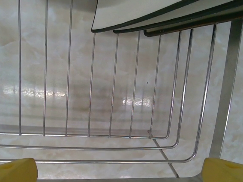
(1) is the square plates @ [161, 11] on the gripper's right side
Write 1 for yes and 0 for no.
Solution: 1
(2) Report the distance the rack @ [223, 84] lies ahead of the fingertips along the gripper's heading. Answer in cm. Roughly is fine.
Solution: approx. 9 centimeters
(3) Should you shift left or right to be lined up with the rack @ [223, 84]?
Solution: right
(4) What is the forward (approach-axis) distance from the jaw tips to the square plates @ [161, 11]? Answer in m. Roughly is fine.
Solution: approx. 0.08 meters
